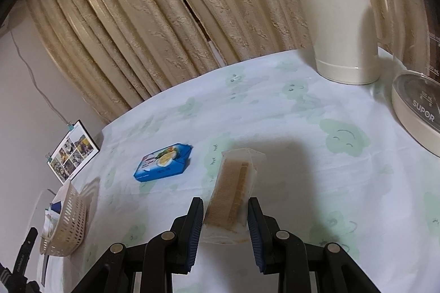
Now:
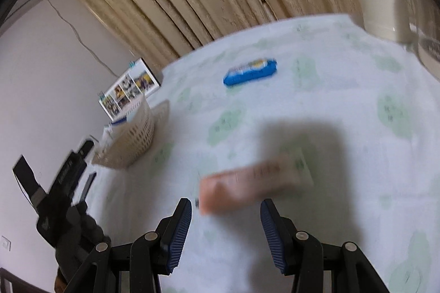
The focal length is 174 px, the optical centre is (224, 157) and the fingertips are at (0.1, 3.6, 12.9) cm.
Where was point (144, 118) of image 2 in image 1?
[73, 205]
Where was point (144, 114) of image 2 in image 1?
[73, 201]
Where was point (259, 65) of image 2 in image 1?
[164, 160]
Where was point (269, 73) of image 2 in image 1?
[177, 170]
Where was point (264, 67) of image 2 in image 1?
[171, 163]
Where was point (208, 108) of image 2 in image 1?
[122, 209]
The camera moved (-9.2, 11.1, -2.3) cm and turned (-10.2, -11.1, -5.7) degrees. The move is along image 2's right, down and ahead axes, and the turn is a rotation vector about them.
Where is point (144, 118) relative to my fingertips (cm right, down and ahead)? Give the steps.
Match in image 1: (73, 205)
Lens distortion: too large to triangulate
Estimated depth ≈ 29.7 cm
Right of the camera ≈ -15.2 cm
Down from the camera ≈ -7.3 cm
Offset = (right, down, depth) − fingertips = (-15.2, -7.3, 29.7) − (0.1, 3.6, 12.9) = (-15.3, -10.9, 16.8) cm
Between the fingers? no
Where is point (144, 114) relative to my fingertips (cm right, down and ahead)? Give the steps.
Match in image 1: (73, 201)
Lens distortion: too large to triangulate
Estimated depth ≈ 29.9 cm
Right of the camera ≈ -15.4 cm
Down from the camera ≈ -8.2 cm
Offset = (right, down, depth) − fingertips = (-15.4, -8.2, 29.9) − (0.1, 3.6, 12.9) = (-15.5, -11.8, 17.0) cm
Between the fingers? no
